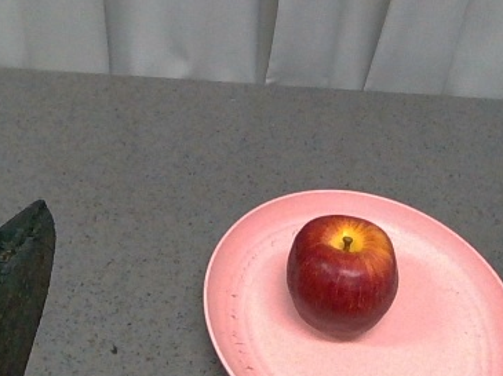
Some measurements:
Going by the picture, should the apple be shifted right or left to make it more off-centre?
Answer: Right.
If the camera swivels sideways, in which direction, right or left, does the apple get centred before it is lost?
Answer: Right.
